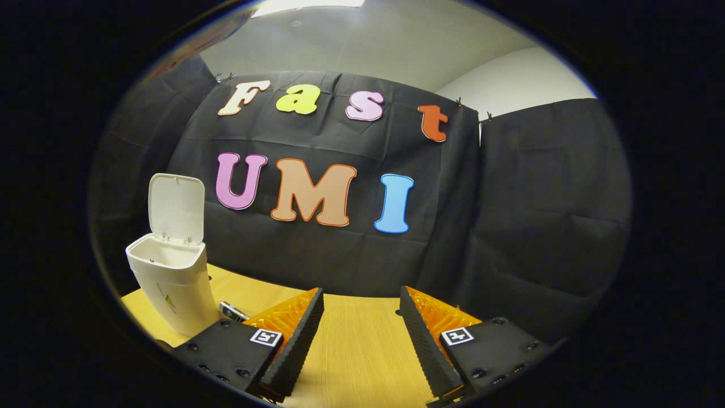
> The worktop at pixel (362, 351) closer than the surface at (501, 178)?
Yes
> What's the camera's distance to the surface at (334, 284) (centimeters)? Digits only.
75.5
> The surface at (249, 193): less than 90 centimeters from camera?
Yes
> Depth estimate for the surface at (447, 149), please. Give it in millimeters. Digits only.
829
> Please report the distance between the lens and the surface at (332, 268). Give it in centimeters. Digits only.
75.2
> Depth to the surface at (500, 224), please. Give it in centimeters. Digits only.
66.1
